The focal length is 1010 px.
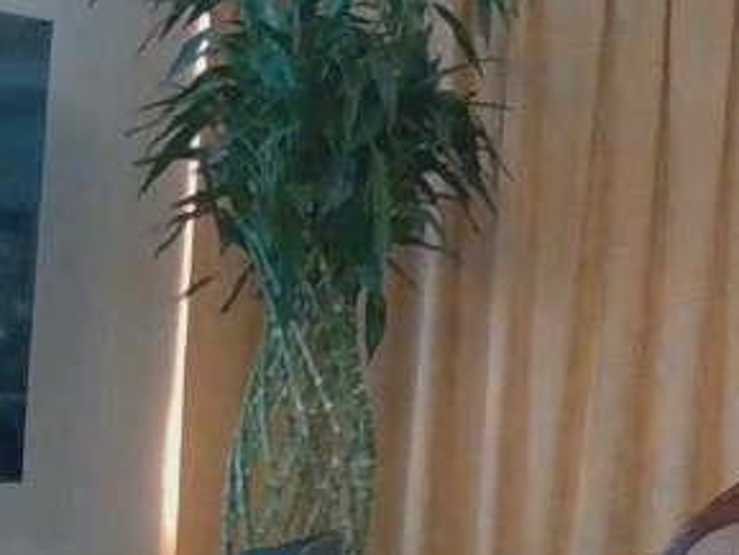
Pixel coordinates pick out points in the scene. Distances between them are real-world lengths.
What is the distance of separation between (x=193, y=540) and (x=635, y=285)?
143.5 cm

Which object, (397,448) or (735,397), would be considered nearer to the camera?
(735,397)

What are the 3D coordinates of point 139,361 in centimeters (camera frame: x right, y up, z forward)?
(-60.6, -22.9, 282.7)

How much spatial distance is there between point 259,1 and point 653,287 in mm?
1131

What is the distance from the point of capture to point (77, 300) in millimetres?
2634

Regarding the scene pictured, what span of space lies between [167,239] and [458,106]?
1142mm

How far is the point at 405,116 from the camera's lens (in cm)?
197.8

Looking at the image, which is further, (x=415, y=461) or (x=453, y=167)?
(x=415, y=461)

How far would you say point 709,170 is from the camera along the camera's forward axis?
2.37 metres

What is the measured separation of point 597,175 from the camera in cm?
249.8

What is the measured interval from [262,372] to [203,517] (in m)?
0.99

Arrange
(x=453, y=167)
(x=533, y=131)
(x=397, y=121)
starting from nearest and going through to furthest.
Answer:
(x=397, y=121) → (x=453, y=167) → (x=533, y=131)

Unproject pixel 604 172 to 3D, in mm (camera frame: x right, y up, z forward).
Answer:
(592, 265, 2489)

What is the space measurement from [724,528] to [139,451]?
1651mm

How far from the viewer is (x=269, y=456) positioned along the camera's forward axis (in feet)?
6.87

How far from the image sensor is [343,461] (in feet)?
6.96

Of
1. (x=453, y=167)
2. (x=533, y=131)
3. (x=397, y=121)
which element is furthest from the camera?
(x=533, y=131)

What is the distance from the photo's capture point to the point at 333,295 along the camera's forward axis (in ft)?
6.71

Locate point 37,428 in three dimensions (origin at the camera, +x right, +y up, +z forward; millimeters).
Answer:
(-779, -362, 2532)

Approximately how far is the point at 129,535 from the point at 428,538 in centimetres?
81.8

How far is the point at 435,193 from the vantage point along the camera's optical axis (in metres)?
2.32

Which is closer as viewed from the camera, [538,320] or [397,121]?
[397,121]

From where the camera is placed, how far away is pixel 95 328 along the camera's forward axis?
8.816 ft
